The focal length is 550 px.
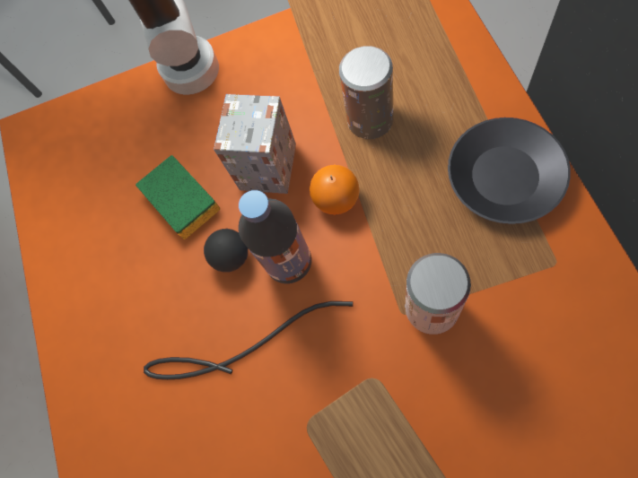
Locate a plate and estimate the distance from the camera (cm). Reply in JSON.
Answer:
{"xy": [509, 170], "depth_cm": 71.9}

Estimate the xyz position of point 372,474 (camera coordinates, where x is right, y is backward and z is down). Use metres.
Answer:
(0.051, -0.512, 0.222)

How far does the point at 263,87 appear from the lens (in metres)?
0.824

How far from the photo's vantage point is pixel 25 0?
7.098 ft

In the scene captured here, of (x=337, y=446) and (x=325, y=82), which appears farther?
(x=325, y=82)

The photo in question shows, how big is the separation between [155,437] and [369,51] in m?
0.539

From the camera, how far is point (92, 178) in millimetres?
809

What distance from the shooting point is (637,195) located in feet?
3.616

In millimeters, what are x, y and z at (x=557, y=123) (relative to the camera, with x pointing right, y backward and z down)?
(578, -1308, -280)

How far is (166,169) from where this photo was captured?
762 mm

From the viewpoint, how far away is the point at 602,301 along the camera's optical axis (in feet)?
2.129

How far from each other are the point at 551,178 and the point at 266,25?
0.491 metres

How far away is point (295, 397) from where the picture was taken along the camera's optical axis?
66.0 centimetres

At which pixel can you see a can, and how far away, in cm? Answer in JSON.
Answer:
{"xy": [436, 292], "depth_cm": 55.7}

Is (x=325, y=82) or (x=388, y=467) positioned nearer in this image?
(x=388, y=467)

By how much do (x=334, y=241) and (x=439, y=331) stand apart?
18.1cm

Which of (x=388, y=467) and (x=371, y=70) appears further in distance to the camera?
(x=371, y=70)

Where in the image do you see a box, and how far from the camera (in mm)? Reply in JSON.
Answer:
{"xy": [256, 143], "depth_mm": 656}

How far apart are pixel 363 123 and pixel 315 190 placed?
0.117 metres

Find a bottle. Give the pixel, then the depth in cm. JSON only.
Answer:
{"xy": [274, 238], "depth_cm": 58.0}

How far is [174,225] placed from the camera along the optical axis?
28.76 inches
